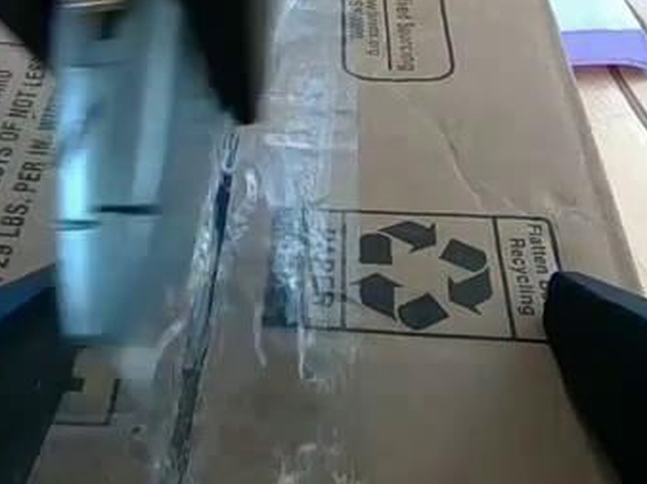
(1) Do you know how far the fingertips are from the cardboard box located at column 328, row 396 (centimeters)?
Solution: approximately 1.6 cm
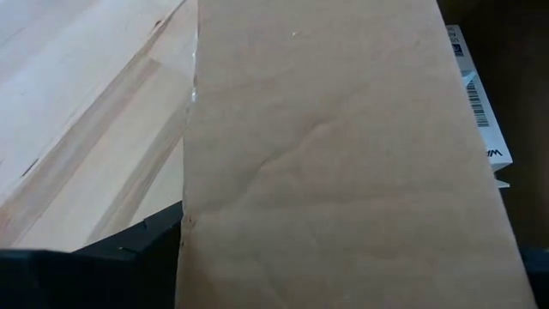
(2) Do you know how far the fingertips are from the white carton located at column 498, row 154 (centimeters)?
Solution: approximately 16.4 cm
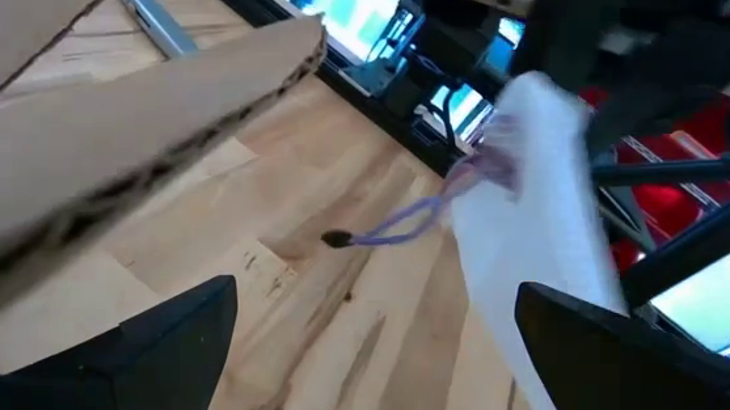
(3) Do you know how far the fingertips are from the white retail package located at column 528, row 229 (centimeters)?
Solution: approximately 8.2 cm
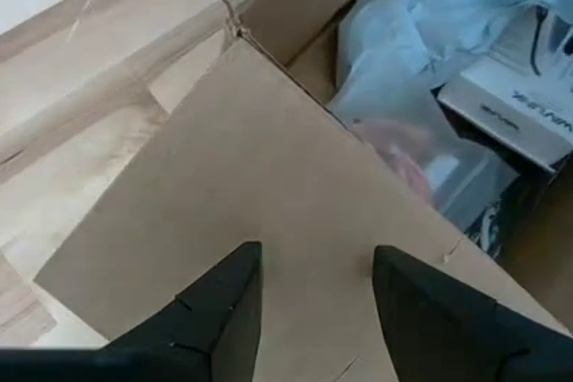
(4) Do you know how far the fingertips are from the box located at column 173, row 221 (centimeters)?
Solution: approximately 3.9 cm
